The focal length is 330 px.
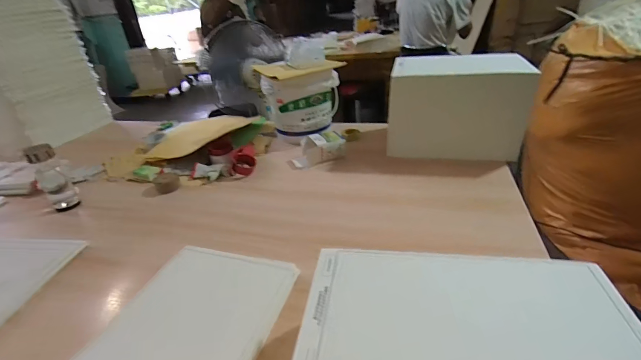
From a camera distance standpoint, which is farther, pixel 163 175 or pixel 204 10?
pixel 204 10

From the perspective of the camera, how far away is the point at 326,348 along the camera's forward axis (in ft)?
1.225

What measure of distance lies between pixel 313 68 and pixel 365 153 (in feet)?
1.086

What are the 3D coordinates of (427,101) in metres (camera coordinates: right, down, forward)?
(0.301, -0.221, 0.934)

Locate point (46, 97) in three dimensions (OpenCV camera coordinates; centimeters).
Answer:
(-111.4, -33.5, 135.0)

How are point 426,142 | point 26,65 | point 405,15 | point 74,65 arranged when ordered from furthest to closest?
point 405,15, point 74,65, point 26,65, point 426,142

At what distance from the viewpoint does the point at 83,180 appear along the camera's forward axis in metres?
1.063

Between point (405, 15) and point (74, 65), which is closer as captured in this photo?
point (74, 65)

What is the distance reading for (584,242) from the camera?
1525mm

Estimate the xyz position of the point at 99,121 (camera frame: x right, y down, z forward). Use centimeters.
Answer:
(-100.7, -26.7, 151.1)

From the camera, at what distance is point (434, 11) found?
2.079m

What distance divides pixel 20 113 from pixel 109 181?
588mm

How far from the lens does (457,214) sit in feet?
2.357

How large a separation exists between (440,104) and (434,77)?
0.075 metres

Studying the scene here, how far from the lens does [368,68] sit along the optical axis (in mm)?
2539

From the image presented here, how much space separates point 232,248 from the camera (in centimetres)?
79.4

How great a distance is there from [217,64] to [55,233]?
180.1cm

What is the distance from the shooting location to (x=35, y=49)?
4.294 ft

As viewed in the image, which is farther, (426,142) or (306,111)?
(306,111)

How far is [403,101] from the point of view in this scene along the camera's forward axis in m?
0.955

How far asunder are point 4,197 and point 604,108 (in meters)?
2.076

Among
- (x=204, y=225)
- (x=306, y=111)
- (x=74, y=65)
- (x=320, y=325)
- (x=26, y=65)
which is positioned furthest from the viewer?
(x=74, y=65)

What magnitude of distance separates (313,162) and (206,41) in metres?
1.904
